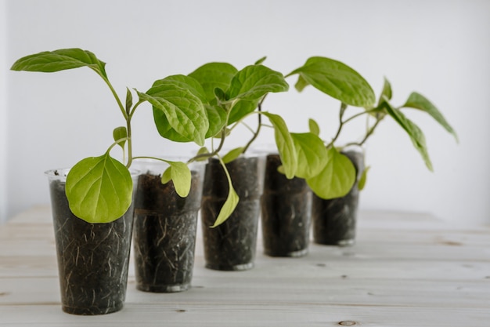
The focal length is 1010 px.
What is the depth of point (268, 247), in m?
1.078
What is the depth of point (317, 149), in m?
0.908
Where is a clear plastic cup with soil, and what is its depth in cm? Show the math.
Position in the image: (89, 254)
Endpoints: (67, 169), (103, 314)
Size in the image = sqrt((103 - 67)**2 + (314 - 169)**2) = 149 px
Actual size ~ 11.7 cm
Distance from the camera = focal length * actual size / size in the image = 1010 * 11.7 / 149 = 79.3 cm
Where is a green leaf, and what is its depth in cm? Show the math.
Position in the image: (60, 61)
Endpoints: (13, 63), (103, 62)
Size in the image = sqrt((103 - 13)**2 + (63 - 62)**2) = 90 px
Actual size ~ 6.8 cm
Distance from the camera = focal length * actual size / size in the image = 1010 * 6.8 / 90 = 76.3 cm
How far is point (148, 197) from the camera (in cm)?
86.9
